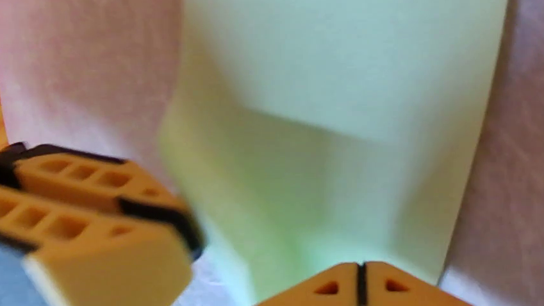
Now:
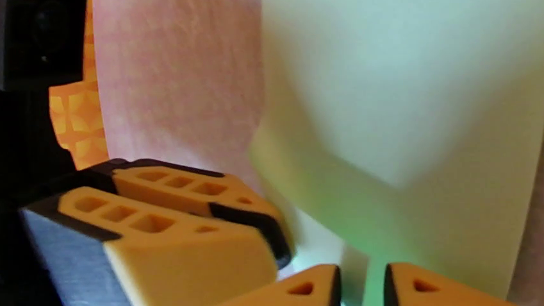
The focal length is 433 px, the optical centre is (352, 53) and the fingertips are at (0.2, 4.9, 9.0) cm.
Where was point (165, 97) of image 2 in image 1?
[66, 64]
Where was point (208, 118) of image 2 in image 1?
[114, 89]
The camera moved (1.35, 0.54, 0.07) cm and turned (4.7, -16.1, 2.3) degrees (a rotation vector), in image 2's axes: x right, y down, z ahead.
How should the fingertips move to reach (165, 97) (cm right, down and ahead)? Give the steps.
Match in image 1: (66, 64)
Lens distortion: too large to triangulate
Depth by eye: about 25.2 cm
Right of the camera: about -11.8 cm
Down from the camera: about 2.8 cm
Offset = (right, down, depth) - fingertips = (-11.8, 2.8, 25.2) - (0.2, 4.9, 9.0) = (-12.0, -2.1, 16.2) cm
If I closed now, would that point be between the fingertips? no
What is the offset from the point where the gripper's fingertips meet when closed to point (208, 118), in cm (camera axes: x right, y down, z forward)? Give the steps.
Match in image 1: (114, 89)
Lens distortion: too large to triangulate
Depth by eye: about 19.6 cm
Right of the camera: about -6.9 cm
Down from the camera: about 3.1 cm
Offset = (right, down, depth) - fingertips = (-6.9, 3.1, 19.6) - (0.2, 4.9, 9.0) = (-7.1, -1.8, 10.6) cm
If I closed now, would that point be between the fingertips? no
